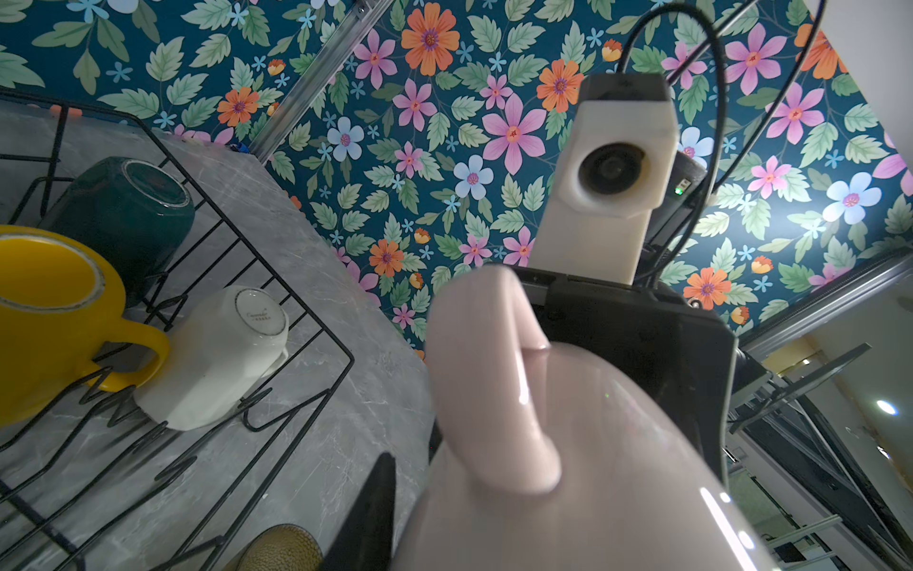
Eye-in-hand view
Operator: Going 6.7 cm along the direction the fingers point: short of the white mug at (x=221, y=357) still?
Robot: Yes
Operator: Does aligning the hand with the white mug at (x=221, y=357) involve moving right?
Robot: No
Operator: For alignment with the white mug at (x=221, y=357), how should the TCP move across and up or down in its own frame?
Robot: Left by 17.1 cm / down by 6.9 cm
